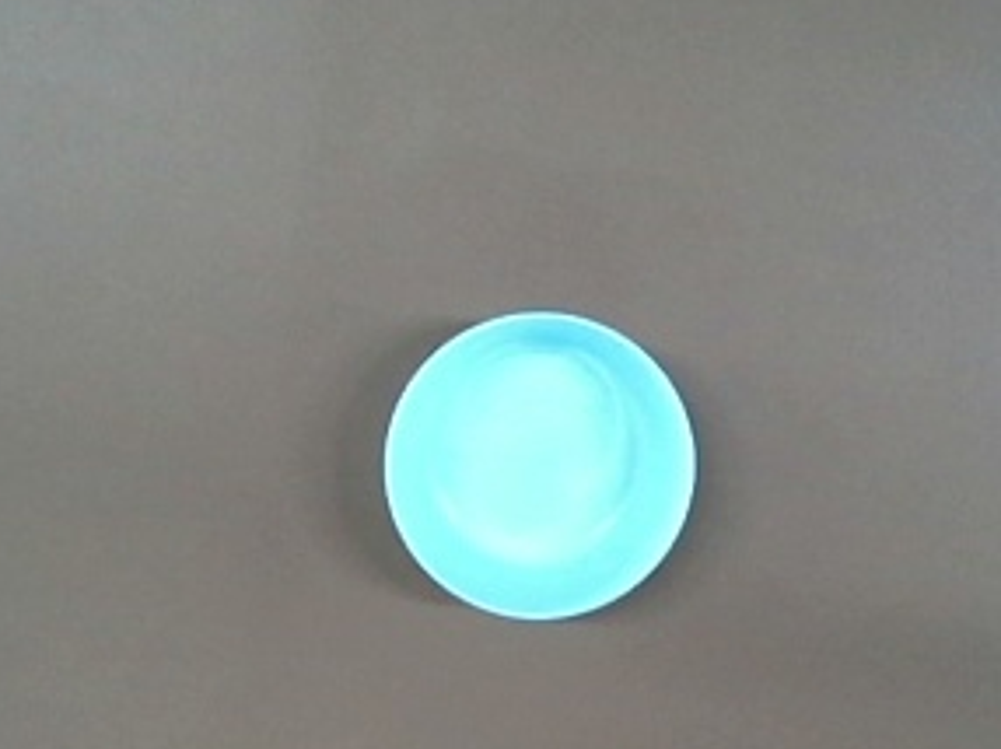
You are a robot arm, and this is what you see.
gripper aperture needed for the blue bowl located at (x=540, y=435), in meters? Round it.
roughly 0.12 m
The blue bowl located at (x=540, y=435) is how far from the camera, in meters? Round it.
roughly 0.56 m
